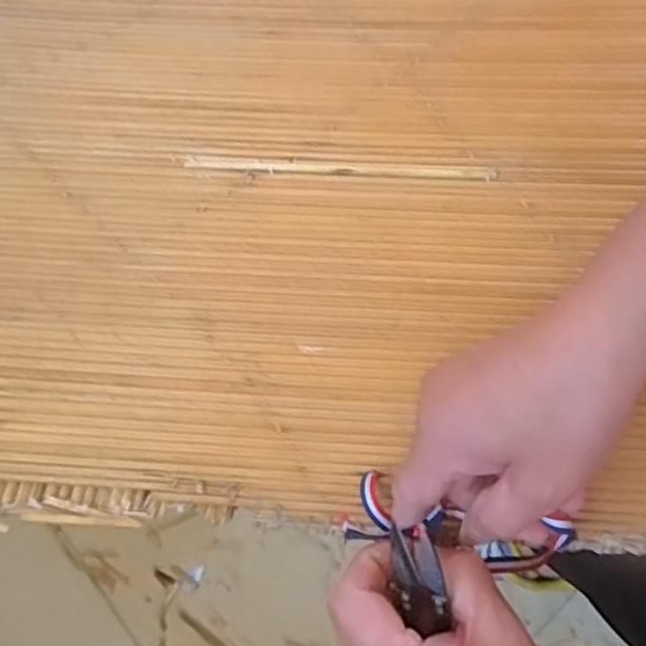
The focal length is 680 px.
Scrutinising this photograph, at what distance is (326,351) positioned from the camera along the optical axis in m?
0.353

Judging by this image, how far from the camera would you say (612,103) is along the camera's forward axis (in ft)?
1.174

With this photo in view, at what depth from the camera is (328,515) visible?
330 mm

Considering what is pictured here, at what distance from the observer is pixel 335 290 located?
1.191ft

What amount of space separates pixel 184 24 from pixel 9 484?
0.916ft

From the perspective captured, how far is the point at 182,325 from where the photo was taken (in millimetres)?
374

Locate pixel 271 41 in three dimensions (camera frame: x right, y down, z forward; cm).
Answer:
(-2.8, -17.4, 42.0)

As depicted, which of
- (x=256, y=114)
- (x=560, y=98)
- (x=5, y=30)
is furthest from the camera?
(x=5, y=30)

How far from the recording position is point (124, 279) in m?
0.388

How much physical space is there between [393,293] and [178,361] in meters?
0.115

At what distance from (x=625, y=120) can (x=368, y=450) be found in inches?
9.07

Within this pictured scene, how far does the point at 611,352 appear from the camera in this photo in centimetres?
22.9

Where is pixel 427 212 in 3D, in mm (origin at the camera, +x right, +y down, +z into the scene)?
(60, -61, 365)

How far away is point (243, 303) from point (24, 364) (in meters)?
0.113

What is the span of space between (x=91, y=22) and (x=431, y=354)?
11.85 inches

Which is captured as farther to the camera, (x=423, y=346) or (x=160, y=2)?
(x=160, y=2)

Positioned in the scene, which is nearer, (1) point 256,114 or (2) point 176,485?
(2) point 176,485

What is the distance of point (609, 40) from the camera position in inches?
14.55

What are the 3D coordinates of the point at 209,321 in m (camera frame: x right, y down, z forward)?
(-0.054, -0.002, 0.371)

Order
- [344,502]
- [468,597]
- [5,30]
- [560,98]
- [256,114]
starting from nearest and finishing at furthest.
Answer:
[468,597]
[344,502]
[560,98]
[256,114]
[5,30]

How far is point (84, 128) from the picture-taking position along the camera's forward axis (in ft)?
1.387

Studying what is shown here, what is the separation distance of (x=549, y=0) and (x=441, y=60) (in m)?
0.078

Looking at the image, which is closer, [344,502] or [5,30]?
[344,502]
